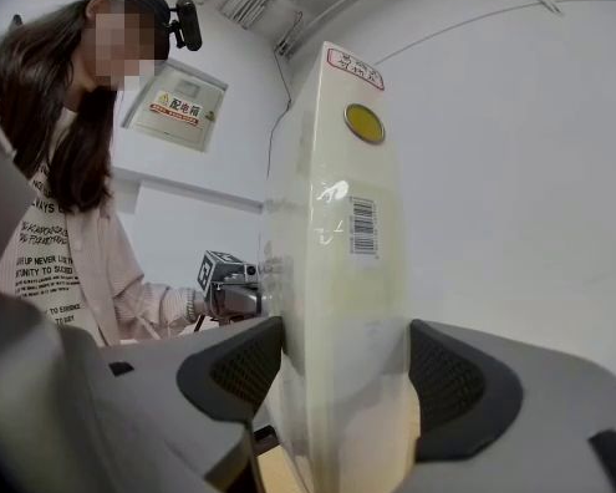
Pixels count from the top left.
Out of the slab @ x=337, y=277 and pixel x=416, y=125, the one further from the camera is pixel x=416, y=125.
Relative to the camera, pixel x=488, y=98 sits at a depth of 0.323 m.
The segment joining the slab @ x=337, y=277 and pixel x=497, y=222 has a length of 0.578 m.
Pixel x=276, y=96 is at a depth of 1.107 m.
The distance between the camera and pixel x=497, y=222 comes out to 0.360 m.
The depth of pixel x=247, y=224 is 1.021 m.
